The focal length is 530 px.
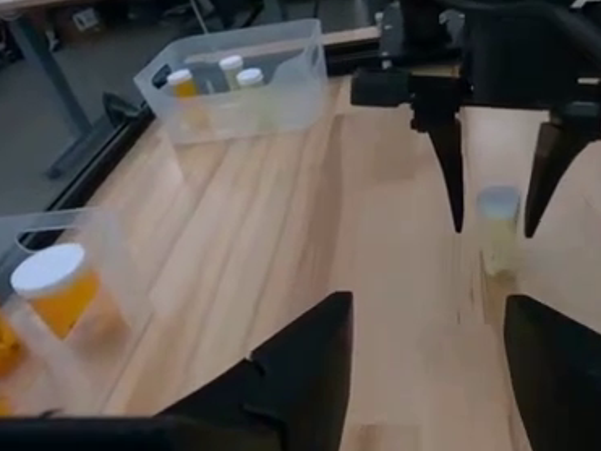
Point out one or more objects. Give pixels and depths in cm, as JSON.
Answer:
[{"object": "bottle", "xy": [499, 227], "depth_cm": 32.6}]

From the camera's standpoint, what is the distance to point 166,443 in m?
0.036

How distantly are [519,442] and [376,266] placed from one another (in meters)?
0.163

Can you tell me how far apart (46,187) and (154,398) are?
251.1 cm

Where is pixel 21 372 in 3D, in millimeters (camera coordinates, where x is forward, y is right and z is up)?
(385, -183, -99)

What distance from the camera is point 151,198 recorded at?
543 millimetres

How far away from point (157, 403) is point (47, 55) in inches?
109.74

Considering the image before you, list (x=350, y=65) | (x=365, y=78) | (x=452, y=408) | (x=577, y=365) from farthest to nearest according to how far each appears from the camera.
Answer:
(x=350, y=65), (x=365, y=78), (x=452, y=408), (x=577, y=365)

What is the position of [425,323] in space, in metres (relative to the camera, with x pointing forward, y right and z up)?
(0.327, 0.080, -0.063)

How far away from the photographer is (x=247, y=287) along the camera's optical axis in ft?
1.312

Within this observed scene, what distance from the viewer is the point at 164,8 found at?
12.262ft

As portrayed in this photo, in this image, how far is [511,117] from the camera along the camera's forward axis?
19.84 inches

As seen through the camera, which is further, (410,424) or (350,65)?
(350,65)

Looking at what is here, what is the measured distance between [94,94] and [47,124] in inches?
13.04

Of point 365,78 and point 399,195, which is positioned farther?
point 399,195

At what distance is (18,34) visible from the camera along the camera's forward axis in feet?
8.644

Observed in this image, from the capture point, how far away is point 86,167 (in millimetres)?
603

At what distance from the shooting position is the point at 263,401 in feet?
0.211
